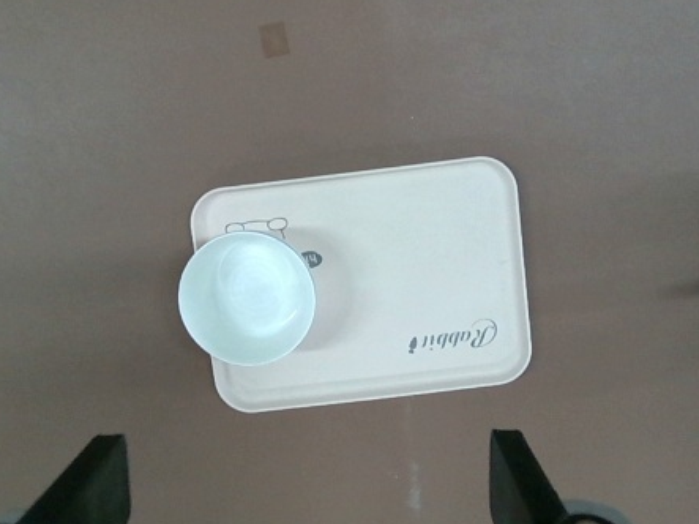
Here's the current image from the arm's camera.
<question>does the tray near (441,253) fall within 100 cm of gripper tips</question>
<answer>yes</answer>
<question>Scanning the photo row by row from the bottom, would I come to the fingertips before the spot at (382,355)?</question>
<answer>yes</answer>
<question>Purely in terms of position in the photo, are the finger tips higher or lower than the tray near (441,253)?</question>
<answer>lower</answer>
